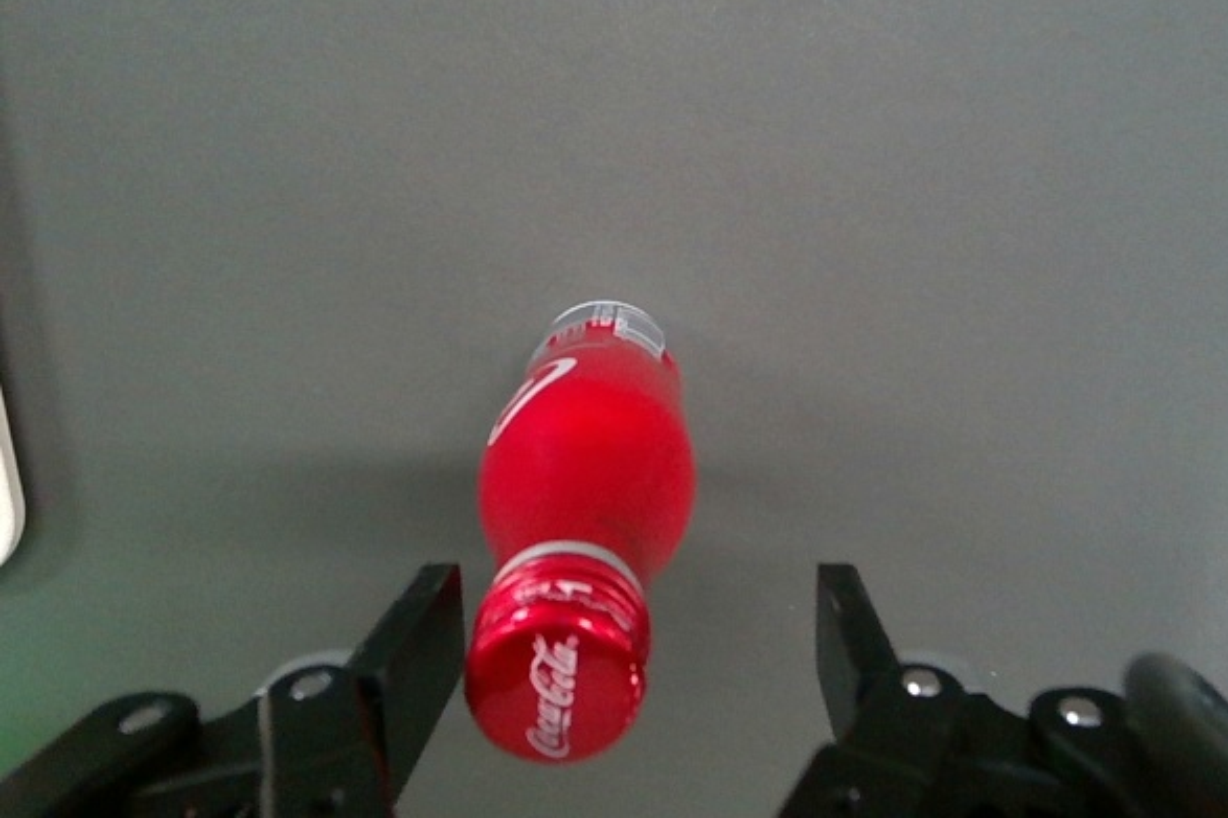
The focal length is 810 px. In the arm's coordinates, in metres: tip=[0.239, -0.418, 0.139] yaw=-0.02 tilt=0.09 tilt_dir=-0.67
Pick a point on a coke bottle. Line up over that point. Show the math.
Coke bottle: pixel (582, 528)
Spot straight below the gripper: (628, 593)
Error right in the picture ≈ -0.007 m
Error up in the picture ≈ 0.018 m
Picture right, in the arm's axes = (cos(yaw), sin(yaw)) = (cos(-0.02), sin(-0.02)) = (1.000, -0.020)
Picture up, in the arm's axes = (-sin(yaw), cos(yaw)) = (0.020, 1.000)
Move = error right × picture right + error up × picture up = -0.007 × (1.000, -0.020) + 0.018 × (0.020, 1.000) = (-0.007, 0.018) m
Goal = tip + move = (0.239, -0.418) + (-0.007, 0.018) = (0.232, -0.400) m
Distance to move = √((-0.007)² + 0.018²) = 0.019 m
Lined up to begin with (within 0.02 m)? 0.019 < 0.02, so yes
